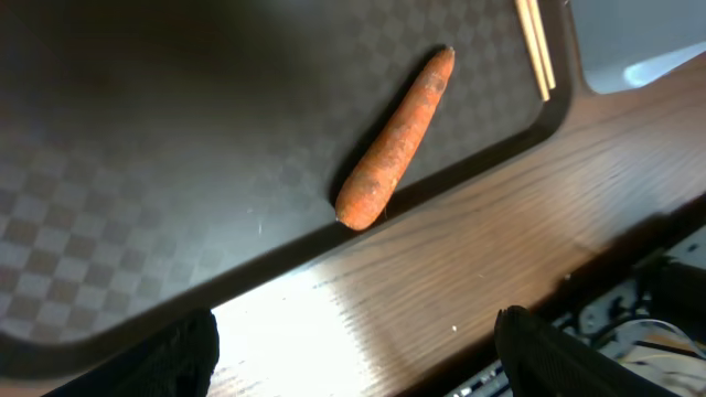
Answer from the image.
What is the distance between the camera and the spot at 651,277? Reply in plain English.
Its depth is about 32.4 centimeters.
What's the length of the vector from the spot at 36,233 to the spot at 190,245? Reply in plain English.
Roughly 7.0 centimeters in a straight line.
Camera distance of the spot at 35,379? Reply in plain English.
The depth is 17.4 centimeters.
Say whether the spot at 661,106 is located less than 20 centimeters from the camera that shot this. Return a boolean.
False
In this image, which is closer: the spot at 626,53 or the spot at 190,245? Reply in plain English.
The spot at 190,245 is in front.
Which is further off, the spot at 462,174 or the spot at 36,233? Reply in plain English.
The spot at 462,174 is further.
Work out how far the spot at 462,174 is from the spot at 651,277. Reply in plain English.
It's about 22.2 centimeters.
